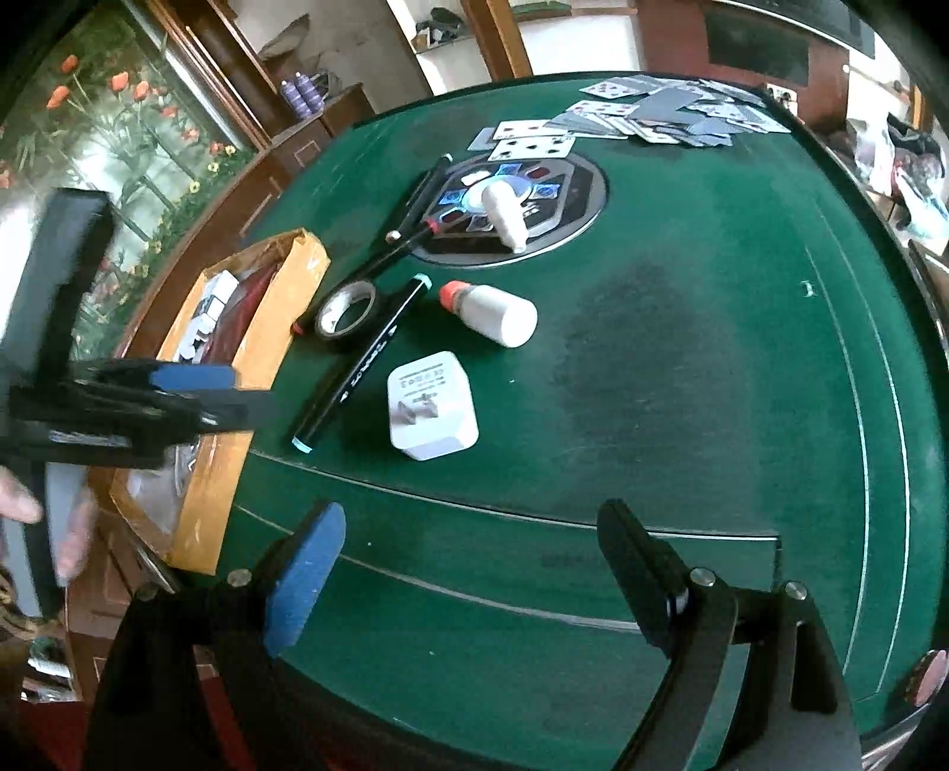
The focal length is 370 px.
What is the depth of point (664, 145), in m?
0.270
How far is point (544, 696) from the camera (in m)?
0.129
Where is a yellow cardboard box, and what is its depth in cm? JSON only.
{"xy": [267, 333], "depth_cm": 26.4}
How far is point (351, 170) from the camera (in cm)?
44.9
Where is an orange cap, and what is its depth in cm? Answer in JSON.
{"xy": [450, 293], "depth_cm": 22.6}
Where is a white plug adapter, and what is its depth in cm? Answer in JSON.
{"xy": [430, 407], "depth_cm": 18.3}
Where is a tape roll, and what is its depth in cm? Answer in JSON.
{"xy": [347, 309], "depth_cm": 28.5}
